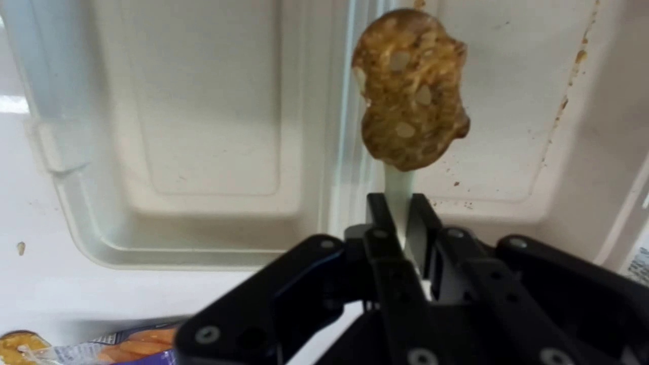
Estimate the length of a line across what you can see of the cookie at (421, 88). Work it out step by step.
True span ≈ 3.7 cm
Edges: (360, 91), (460, 87)
Span in pixels = sqrt((460 - 360)^2 + (91 - 87)^2) = 100 px
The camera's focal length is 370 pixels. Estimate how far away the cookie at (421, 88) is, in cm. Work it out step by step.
Depth = focal length * true span / span in pixels = 370 * 3.7 / 100 = 13.7 cm
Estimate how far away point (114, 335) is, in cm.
27.1
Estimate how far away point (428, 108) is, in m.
0.138
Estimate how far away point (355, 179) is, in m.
0.196
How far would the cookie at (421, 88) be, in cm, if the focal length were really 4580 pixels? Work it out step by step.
Depth = focal length * true span / span in pixels = 4580 * 3.7 / 100 = 169.5 cm
